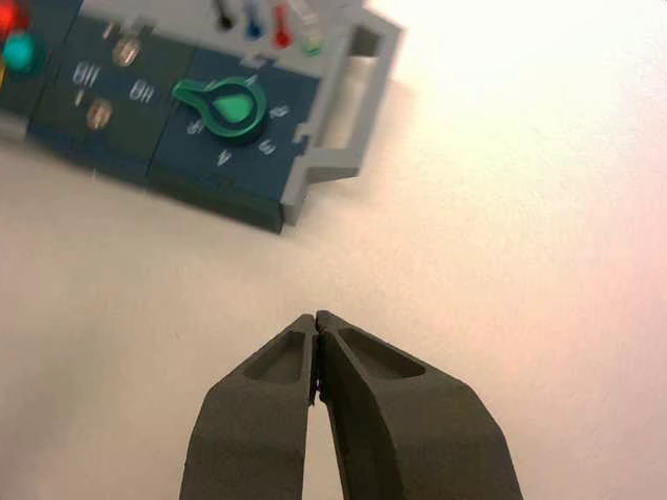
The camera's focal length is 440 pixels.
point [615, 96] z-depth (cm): 43.4
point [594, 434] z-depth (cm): 38.7
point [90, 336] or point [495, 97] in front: point [90, 336]
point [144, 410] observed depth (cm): 36.2
